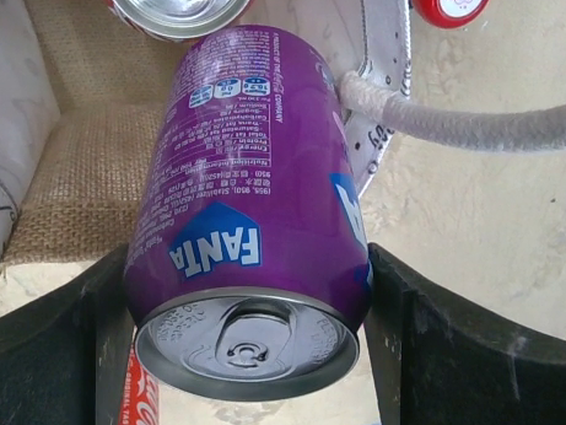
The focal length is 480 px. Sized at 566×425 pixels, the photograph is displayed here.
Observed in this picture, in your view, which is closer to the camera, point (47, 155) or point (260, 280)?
point (260, 280)

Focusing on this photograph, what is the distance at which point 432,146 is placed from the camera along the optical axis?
1.200 ft

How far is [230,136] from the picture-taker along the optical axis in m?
0.13

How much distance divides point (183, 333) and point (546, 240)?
0.44m

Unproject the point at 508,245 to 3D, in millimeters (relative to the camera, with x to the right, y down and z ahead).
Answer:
(205, 29, 450)

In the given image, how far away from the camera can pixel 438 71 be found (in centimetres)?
33.0

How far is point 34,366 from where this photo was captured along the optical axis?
7.1 cm

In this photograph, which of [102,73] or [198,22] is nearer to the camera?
[198,22]

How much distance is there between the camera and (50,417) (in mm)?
76

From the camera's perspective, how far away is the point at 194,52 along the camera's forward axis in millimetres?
160

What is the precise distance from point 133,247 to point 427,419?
0.08 metres

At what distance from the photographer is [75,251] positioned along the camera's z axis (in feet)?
0.56

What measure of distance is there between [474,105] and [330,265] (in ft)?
0.94

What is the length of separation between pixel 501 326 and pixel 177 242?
0.221ft

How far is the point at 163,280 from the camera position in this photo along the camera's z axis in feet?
0.35

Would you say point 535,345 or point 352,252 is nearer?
point 535,345

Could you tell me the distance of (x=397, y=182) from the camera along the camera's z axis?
0.38 metres

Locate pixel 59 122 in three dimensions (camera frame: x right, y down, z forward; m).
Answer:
(-0.118, -0.048, 0.246)

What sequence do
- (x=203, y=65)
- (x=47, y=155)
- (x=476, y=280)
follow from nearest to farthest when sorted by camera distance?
(x=203, y=65), (x=47, y=155), (x=476, y=280)

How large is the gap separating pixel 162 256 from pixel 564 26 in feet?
1.11

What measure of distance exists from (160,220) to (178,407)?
0.42 m

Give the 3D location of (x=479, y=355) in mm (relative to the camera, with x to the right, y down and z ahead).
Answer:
(28, 20, 70)

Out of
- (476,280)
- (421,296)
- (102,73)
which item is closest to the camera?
(421,296)
